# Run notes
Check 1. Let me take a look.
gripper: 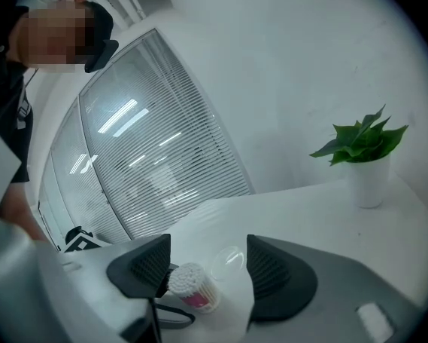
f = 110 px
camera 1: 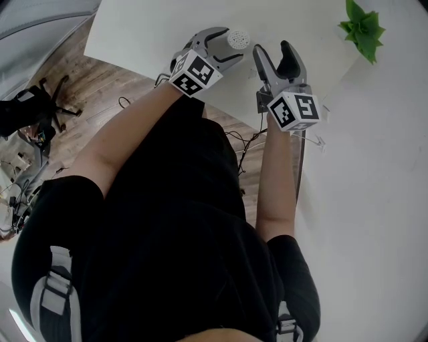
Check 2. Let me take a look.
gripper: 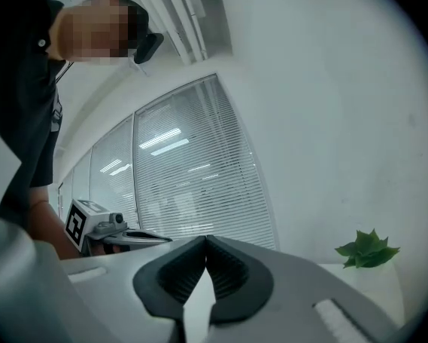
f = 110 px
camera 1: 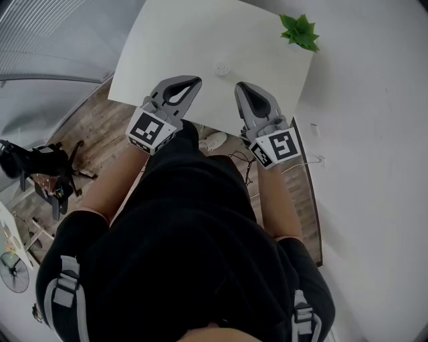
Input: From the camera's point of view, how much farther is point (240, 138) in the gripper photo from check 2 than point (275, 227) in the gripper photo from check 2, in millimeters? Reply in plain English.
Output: Point (240, 138) in the gripper photo from check 2 is 185 millimetres farther back.
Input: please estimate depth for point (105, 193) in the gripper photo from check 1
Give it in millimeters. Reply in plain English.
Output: 737 millimetres.
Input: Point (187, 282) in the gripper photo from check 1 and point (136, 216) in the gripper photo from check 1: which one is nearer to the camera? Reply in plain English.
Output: Pretty sure it's point (187, 282) in the gripper photo from check 1.
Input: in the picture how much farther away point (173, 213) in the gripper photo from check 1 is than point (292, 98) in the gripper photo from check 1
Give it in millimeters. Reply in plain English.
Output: 307 millimetres.
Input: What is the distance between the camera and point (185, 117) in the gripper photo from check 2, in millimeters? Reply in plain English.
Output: I'd estimate 1017 millimetres.
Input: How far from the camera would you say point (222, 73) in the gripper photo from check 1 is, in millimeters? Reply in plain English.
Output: Roughly 621 millimetres from the viewpoint.
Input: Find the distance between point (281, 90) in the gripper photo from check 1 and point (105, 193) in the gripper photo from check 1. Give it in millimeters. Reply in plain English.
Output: It's about 1454 millimetres.
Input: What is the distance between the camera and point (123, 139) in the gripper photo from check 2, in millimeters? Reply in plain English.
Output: The camera is 1142 millimetres from point (123, 139) in the gripper photo from check 2.
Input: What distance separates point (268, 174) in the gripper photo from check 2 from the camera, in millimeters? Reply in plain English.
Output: 756 millimetres from the camera.
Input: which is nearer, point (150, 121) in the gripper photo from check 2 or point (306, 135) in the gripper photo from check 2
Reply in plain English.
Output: It's point (306, 135) in the gripper photo from check 2.
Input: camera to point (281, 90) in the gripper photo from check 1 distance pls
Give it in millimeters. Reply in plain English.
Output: Somewhere near 487 millimetres.
